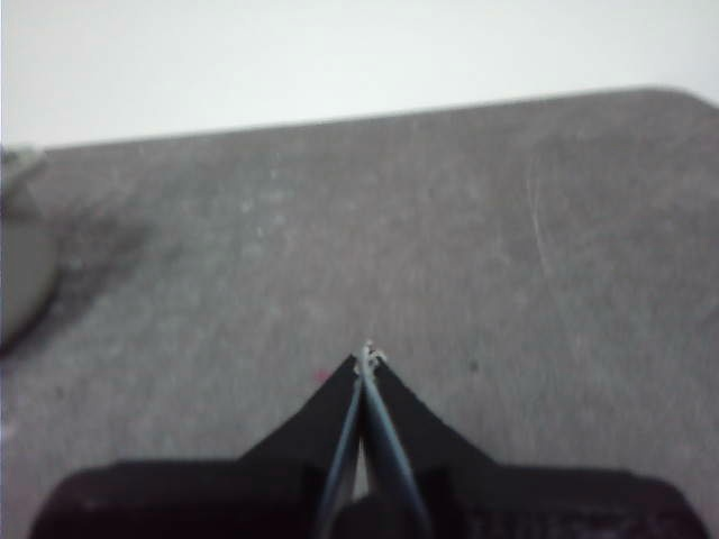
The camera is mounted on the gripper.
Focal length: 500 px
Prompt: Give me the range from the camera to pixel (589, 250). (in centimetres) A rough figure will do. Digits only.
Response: 38

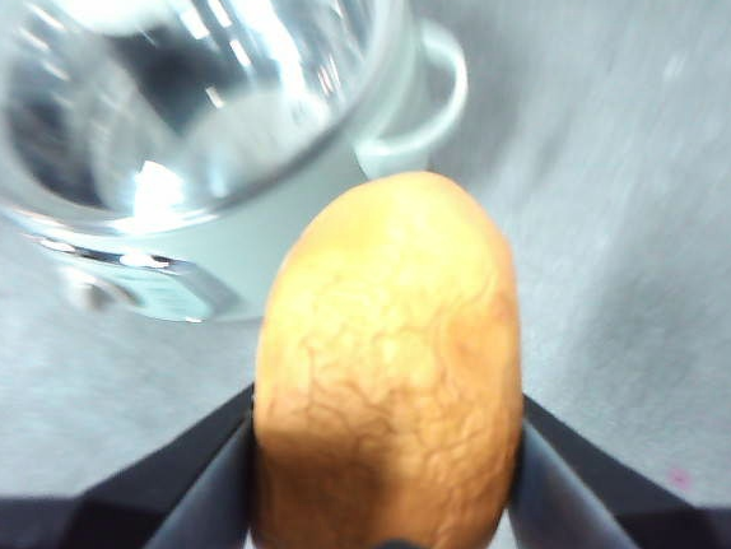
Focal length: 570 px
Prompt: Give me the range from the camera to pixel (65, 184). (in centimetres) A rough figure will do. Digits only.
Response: 32

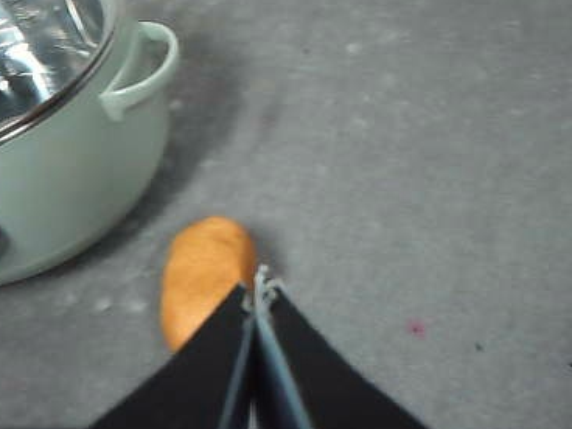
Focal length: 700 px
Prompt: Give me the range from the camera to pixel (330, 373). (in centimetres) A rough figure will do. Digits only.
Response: 10

